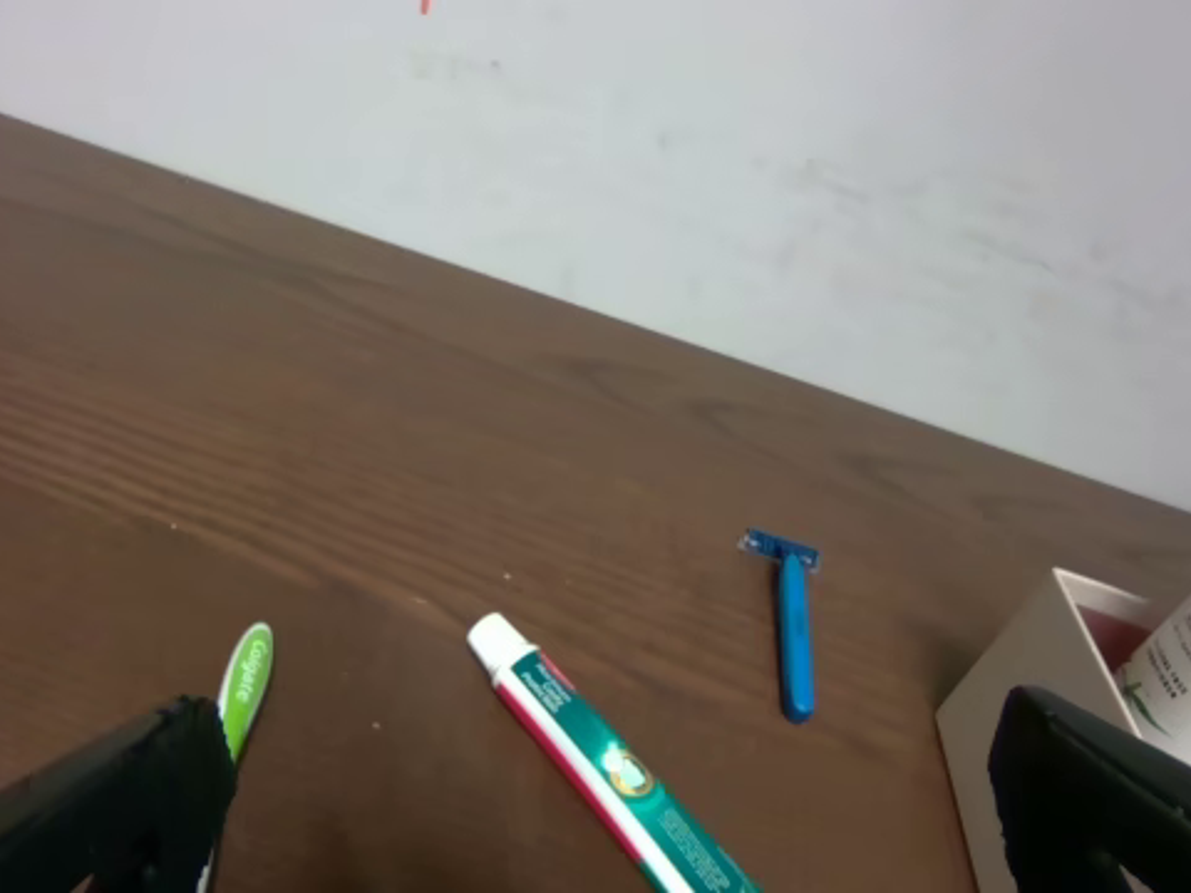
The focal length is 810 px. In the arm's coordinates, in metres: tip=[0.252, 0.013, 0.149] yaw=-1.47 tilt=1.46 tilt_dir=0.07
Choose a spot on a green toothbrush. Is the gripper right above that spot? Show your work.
Green toothbrush: at (246, 678)
Spot straight below the gripper: below the image
Gap right in the image ~ -0.070 m
Gap up in the image ~ 0.117 m
Image right, in the arm's axes = (cos(yaw), sin(yaw)) = (cos(-1.47), sin(-1.47)) = (0.101, -0.995)
Image up, in the arm's axes = (-sin(yaw), cos(yaw)) = (0.995, 0.101)
Move = gap right * image right + gap up * image up = -0.070 * (0.101, -0.995) + 0.117 * (0.995, 0.101) = (0.109, 0.081) m
New position = tip + move = (0.252, 0.013) + (0.109, 0.081) = (0.361, 0.094) m
Distance to move = sqrt(0.109**2 + 0.081**2) = 0.136 m
Lined up (within 0.02 m)? 0.136 >= 0.02, so no
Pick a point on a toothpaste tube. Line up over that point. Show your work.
Toothpaste tube: at (666, 842)
Spot straight below the gripper: below the image
Gap right in the image ~ 0.071 m
Gap up in the image ~ 0.084 m
Image right, in the arm's axes = (cos(yaw), sin(yaw)) = (cos(-1.47), sin(-1.47)) = (0.101, -0.995)
Image up, in the arm's axes = (-sin(yaw), cos(yaw)) = (0.995, 0.101)
Move = gap right * image right + gap up * image up = 0.071 * (0.101, -0.995) + 0.084 * (0.995, 0.101) = (0.091, -0.062) m
New position = tip + move = (0.252, 0.013) + (0.091, -0.062) = (0.343, -0.049) m
Distance to move = sqrt(0.091**2 + (-0.062)**2) = 0.110 m
Already lined up (within 0.02 m)? 0.110 >= 0.02, so no
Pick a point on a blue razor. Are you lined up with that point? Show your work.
Blue razor: at (797, 556)
Spot straight below the gripper: below the image
Gap right in the image ~ 0.152 m
Gap up in the image ~ 0.249 m
Image right, in the arm's axes = (cos(yaw), sin(yaw)) = (cos(-1.47), sin(-1.47)) = (0.101, -0.995)
Image up, in the arm's axes = (-sin(yaw), cos(yaw)) = (0.995, 0.101)
Move = gap right * image right + gap up * image up = 0.152 * (0.101, -0.995) + 0.249 * (0.995, 0.101) = (0.263, -0.126) m
New position = tip + move = (0.252, 0.013) + (0.263, -0.126) = (0.515, -0.113) m
Distance to move = sqrt(0.263**2 + (-0.126)**2) = 0.292 m
Lined up (within 0.02 m)? 0.292 >= 0.02, so no
